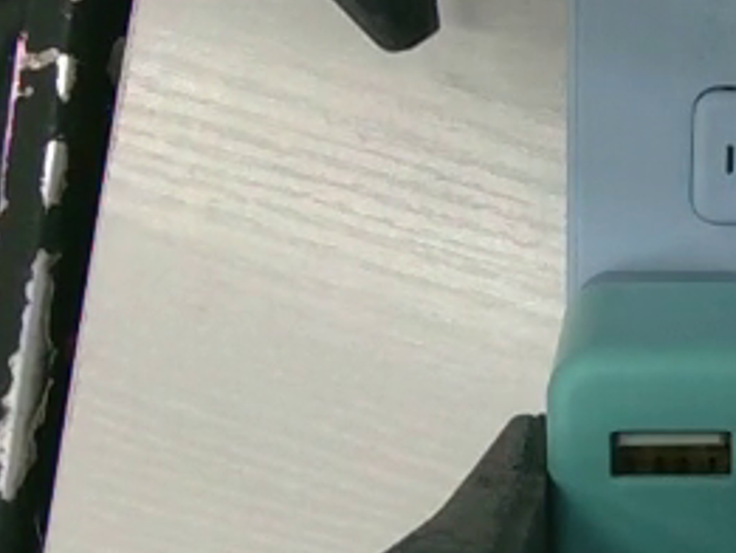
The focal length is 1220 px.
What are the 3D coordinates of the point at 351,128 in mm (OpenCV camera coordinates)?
(-2, -25, 212)

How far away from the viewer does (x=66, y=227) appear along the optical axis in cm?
23.2

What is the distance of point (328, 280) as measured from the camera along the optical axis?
219 millimetres

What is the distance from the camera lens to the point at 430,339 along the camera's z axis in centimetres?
21.5

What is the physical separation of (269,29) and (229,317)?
5.0 centimetres

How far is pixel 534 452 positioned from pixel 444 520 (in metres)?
0.021

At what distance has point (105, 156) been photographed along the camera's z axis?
228 millimetres

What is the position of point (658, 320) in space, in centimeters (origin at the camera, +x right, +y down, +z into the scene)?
(3.2, 0.5, 13.4)

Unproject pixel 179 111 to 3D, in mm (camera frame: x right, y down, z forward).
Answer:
(-30, -28, 221)

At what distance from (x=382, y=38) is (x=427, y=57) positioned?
0.026 m

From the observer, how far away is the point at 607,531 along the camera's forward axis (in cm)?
12.3

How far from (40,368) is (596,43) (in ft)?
0.413

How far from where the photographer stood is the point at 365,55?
0.209m

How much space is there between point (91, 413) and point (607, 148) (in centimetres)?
11.8

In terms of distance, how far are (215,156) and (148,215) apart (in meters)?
0.016

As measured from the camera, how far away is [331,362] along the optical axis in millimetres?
222

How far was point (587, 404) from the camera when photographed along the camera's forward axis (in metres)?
0.122

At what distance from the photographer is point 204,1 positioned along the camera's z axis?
21.6 centimetres
